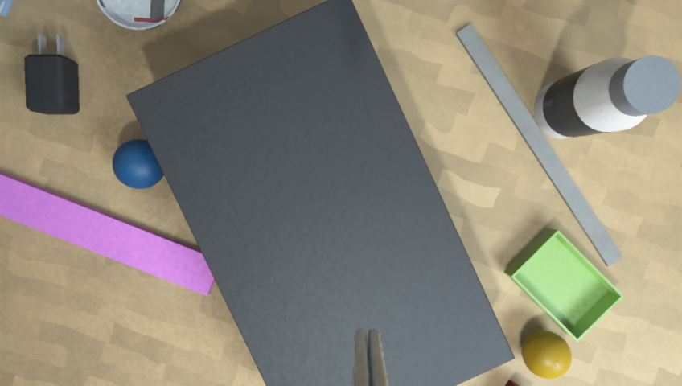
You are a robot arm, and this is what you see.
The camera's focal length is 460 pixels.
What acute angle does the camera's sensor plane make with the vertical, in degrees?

87°.

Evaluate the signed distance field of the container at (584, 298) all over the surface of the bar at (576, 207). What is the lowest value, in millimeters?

10 millimeters.

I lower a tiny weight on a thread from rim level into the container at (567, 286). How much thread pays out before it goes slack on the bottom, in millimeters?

14 millimeters.

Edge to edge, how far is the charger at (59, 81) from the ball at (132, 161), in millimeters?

44 millimeters.

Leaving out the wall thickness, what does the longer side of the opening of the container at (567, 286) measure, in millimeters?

64 millimeters.

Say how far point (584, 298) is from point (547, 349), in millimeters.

55 millimeters.

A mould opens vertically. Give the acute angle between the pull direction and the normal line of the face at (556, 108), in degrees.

90°.

